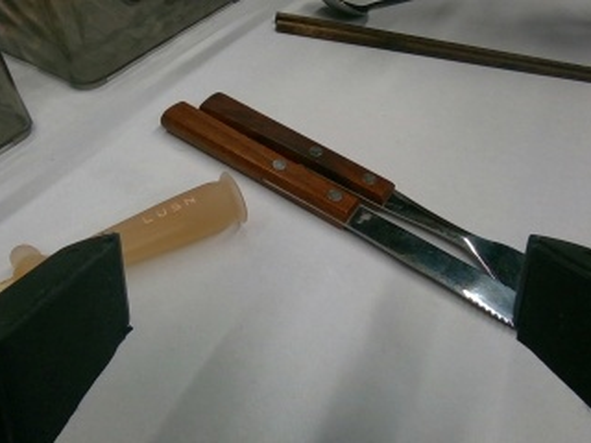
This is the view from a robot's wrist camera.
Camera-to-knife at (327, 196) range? approx. 163 mm
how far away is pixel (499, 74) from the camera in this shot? approx. 260 mm
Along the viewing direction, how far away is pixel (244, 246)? approx. 155 mm
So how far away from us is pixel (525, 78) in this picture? approx. 261 mm
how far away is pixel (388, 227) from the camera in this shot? approx. 161 mm
